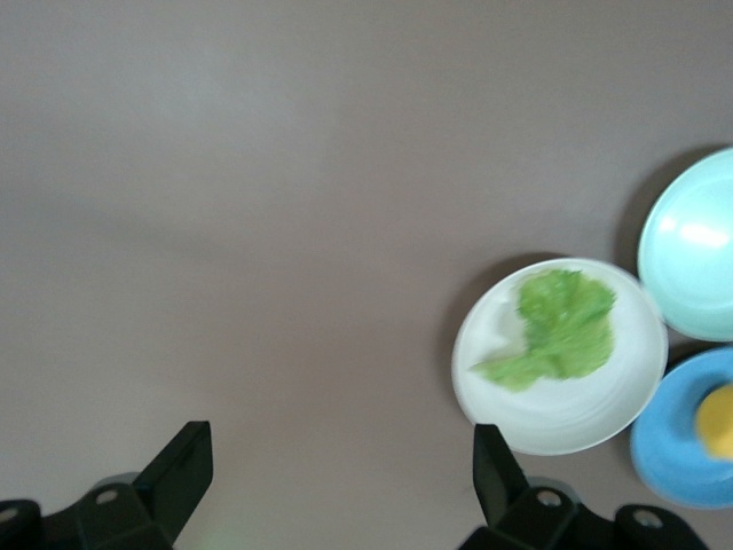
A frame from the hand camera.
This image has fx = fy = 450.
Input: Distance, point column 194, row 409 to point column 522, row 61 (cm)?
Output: Approximately 52.4cm.
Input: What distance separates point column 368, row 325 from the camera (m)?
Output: Approximately 0.499m.
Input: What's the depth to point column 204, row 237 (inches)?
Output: Approximately 18.9in.
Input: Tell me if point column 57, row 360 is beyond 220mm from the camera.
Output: Yes.
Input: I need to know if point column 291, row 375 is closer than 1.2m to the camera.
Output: Yes.
